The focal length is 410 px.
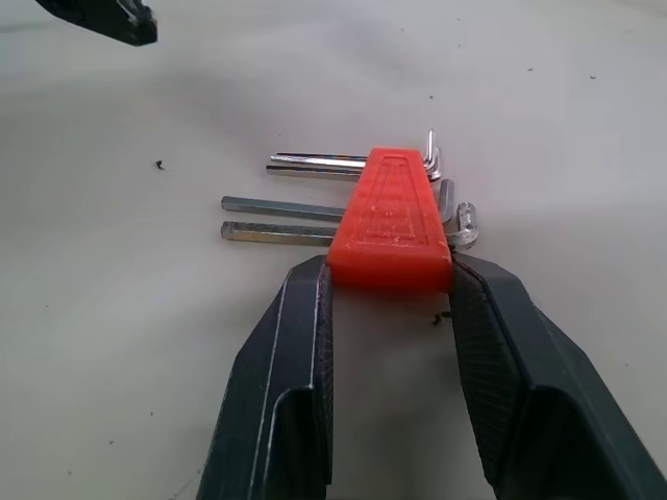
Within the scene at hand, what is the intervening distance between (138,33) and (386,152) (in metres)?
0.076

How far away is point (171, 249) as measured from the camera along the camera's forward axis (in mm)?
109

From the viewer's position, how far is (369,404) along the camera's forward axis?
3.37 inches

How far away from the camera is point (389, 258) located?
8.9 centimetres

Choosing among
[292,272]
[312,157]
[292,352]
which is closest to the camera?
[292,352]

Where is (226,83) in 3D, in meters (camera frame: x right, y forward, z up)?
(-0.037, 0.148, 0.060)

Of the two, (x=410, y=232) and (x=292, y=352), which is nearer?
(x=292, y=352)

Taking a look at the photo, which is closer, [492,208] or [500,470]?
[500,470]

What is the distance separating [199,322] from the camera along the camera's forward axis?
9.7 cm

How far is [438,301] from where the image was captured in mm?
105

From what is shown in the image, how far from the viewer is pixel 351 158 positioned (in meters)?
0.125

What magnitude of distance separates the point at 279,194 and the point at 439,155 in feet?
0.170

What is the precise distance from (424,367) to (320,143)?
7.6cm

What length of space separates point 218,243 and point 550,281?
8.7 centimetres

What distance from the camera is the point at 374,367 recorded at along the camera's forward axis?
0.093 m

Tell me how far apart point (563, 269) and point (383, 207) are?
50mm

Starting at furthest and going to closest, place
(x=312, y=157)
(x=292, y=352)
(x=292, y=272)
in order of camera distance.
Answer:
(x=312, y=157)
(x=292, y=272)
(x=292, y=352)

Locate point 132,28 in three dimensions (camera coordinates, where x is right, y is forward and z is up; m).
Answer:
(-0.053, 0.111, 0.060)

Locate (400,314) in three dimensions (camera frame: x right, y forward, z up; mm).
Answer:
(18, 103, -16)

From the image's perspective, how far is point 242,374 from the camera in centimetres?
6.2

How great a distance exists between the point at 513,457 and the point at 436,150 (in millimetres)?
94

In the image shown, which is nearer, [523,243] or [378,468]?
[378,468]

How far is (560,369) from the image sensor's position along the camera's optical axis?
0.059 meters
